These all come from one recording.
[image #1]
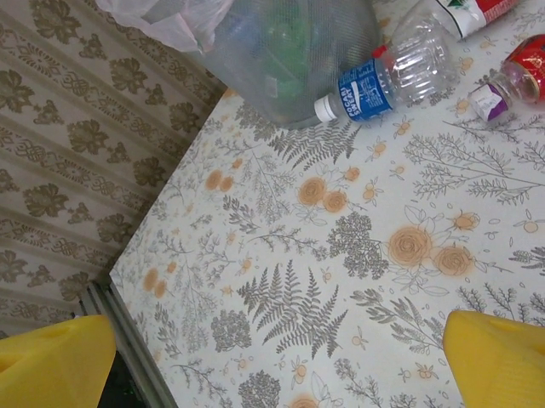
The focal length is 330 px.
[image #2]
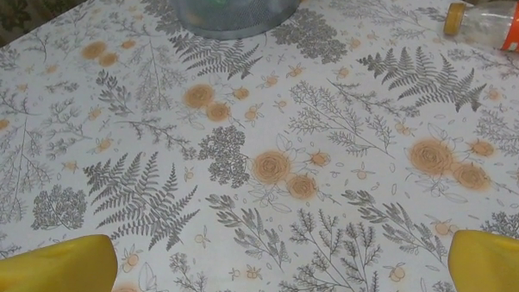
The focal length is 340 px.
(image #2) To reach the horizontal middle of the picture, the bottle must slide left.
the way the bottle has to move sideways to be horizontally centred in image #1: left.
